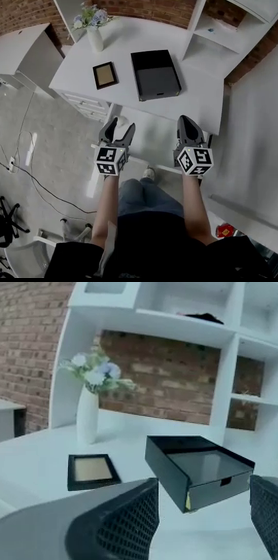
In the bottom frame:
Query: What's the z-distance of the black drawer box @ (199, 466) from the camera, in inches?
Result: Approx. 13.5 in
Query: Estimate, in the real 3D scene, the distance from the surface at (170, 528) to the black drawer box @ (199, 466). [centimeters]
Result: Approx. 15.7 cm
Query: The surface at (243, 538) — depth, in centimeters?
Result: Approx. 19.0 cm
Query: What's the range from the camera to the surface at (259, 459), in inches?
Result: Approx. 19.6 in
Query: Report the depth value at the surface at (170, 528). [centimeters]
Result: Approx. 23.9 cm
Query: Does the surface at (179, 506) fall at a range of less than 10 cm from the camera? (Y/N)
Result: N
